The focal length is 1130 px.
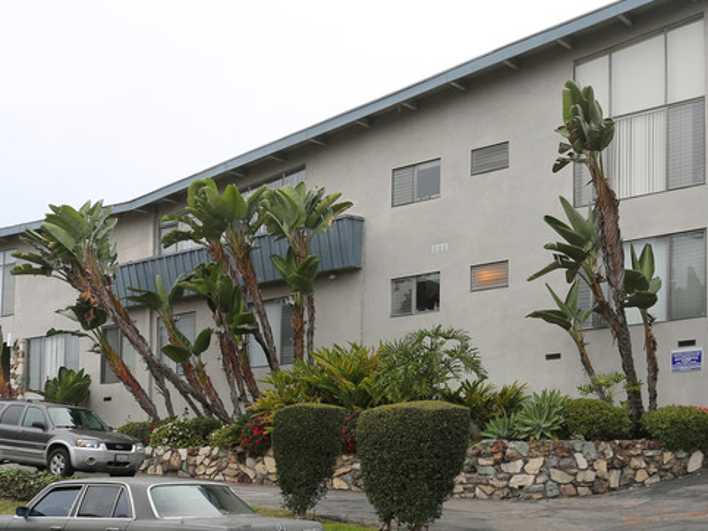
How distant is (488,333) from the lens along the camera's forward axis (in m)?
25.6

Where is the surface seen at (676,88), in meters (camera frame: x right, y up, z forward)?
(6.56, 3.60, 23.51)

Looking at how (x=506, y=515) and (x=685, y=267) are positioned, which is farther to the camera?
(x=685, y=267)

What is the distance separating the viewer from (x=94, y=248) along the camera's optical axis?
89.7 ft

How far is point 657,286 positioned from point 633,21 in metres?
5.93

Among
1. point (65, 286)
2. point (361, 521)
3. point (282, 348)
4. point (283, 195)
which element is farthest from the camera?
point (65, 286)

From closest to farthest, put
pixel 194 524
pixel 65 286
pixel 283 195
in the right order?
pixel 194 524 → pixel 283 195 → pixel 65 286

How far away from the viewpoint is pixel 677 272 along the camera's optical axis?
22906mm

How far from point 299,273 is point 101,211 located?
5.44m

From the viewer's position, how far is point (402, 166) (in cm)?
2840

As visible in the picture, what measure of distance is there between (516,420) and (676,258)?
473 centimetres

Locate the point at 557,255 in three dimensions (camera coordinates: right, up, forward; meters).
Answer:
(3.88, 0.18, 21.90)

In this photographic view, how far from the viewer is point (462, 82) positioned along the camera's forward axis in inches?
1056

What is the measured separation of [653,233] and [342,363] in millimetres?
6876

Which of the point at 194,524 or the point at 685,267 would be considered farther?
the point at 685,267

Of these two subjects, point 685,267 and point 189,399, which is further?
point 189,399

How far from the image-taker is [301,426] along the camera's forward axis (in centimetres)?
1628

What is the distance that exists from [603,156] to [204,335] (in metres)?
10.1

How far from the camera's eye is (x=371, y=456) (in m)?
15.3

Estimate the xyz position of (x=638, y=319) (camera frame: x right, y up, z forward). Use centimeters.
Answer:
(567, -107, 2298)

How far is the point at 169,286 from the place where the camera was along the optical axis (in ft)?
104

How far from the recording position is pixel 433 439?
1490 cm

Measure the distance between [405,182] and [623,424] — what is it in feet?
31.4
